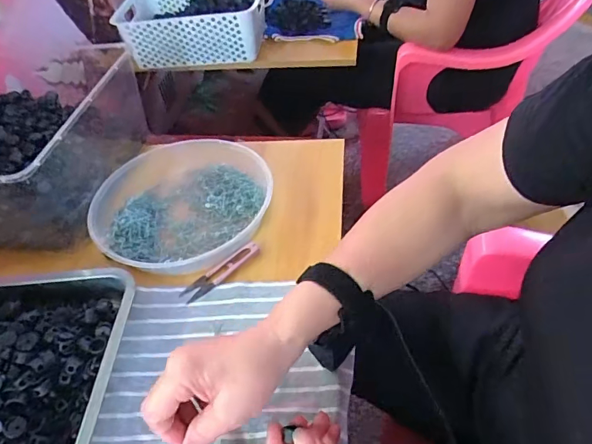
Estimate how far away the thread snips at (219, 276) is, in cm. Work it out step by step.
Endpoints: (181, 296), (256, 243)
Actual size: about 10.6 cm
Size in pixels = sqrt((256 - 181)^2 + (296 - 243)^2) = 92 px
Focal length: about 450 px
Distance = focal length * actual size / size in pixels = 450 * 10.6 / 92 = 51.8 cm
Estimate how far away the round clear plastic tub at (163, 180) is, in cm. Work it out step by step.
Endpoints: (89, 206), (269, 206)
Actual size: about 23.2 cm
Size in pixels = 269 - 89 = 180 px
Distance = focal length * actual size / size in pixels = 450 * 23.2 / 180 = 58.0 cm
